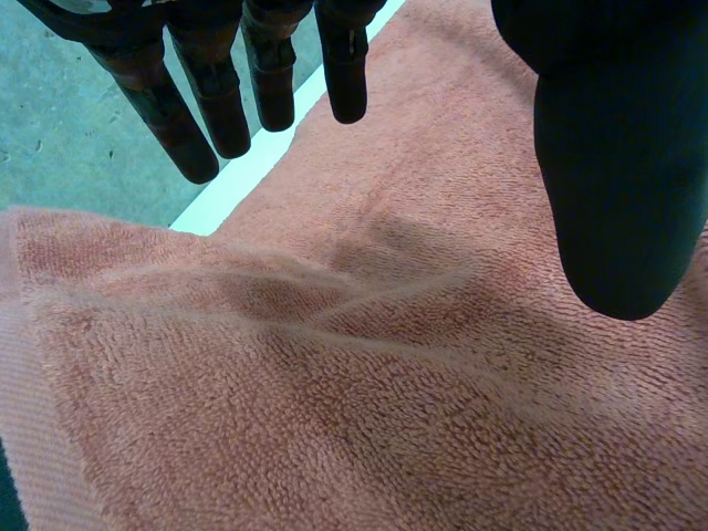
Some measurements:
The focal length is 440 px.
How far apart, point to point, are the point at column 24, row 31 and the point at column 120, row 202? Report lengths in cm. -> approx. 18.1 cm
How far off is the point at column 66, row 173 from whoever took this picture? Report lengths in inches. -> approx. 18.4 in
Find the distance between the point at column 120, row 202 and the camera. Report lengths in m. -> approx. 0.505 m
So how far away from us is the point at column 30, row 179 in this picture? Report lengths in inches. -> approx. 17.7 in
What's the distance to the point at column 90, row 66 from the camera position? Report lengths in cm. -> approx. 45.0 cm
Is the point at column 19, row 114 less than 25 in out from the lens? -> yes
